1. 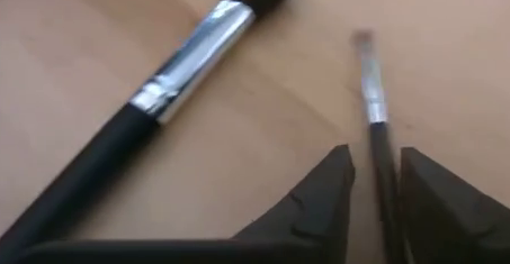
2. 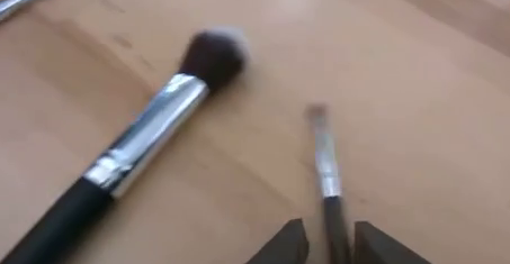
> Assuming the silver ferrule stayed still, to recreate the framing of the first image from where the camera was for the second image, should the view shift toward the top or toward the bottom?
Toward the bottom
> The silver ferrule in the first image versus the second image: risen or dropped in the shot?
Risen
